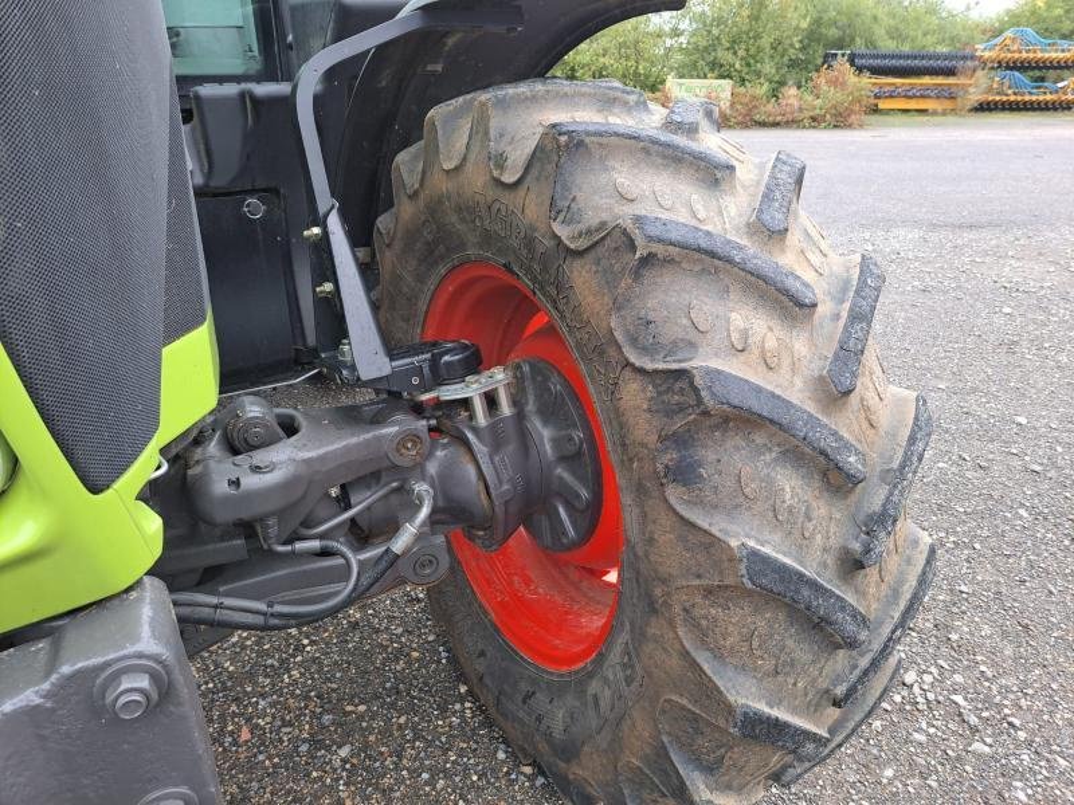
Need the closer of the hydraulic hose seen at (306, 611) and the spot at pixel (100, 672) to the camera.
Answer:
spot at pixel (100, 672)
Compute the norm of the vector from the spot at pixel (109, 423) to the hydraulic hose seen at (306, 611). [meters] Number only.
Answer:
0.579
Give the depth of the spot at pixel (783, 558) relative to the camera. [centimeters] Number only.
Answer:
185.1
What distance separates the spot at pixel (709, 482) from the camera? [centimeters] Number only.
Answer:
185.7
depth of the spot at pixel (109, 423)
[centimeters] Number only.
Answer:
165.5
